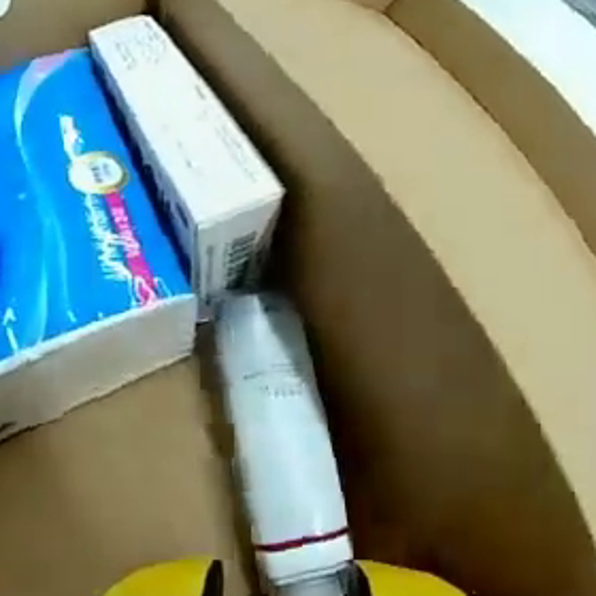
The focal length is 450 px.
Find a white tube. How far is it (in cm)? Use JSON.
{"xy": [288, 471], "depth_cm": 12.3}
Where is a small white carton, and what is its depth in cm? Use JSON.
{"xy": [218, 186], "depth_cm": 11.1}
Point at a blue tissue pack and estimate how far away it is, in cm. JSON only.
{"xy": [32, 290], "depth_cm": 9.9}
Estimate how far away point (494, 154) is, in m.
0.15
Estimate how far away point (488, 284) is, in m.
0.09
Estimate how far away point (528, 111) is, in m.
0.17
